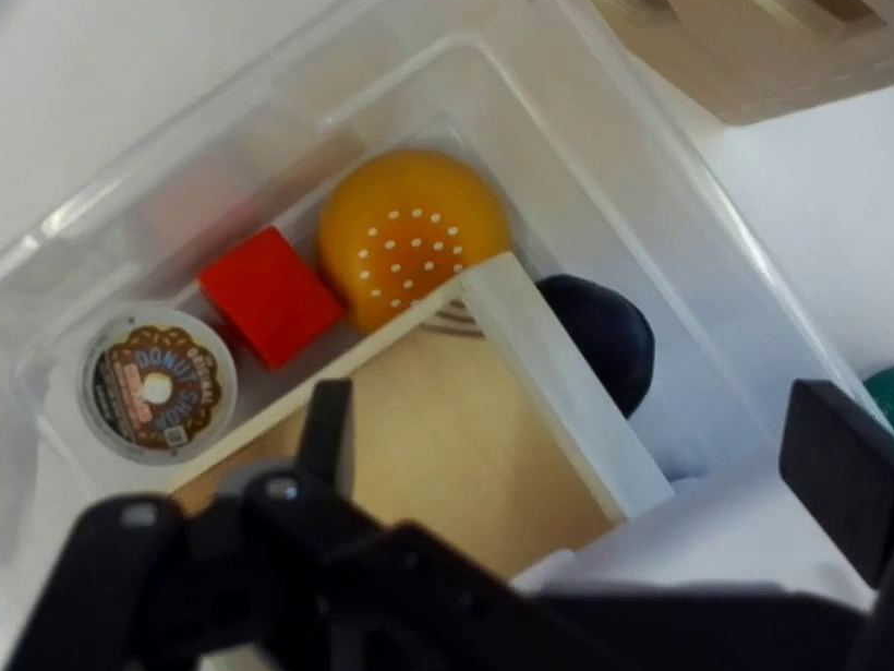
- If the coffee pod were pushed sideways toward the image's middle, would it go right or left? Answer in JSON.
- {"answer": "right"}
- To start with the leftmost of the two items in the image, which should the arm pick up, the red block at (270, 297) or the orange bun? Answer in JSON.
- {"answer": "the red block"}
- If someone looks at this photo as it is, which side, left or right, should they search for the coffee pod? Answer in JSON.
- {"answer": "left"}
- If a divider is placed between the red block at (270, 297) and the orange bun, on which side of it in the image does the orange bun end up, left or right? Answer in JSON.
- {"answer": "right"}
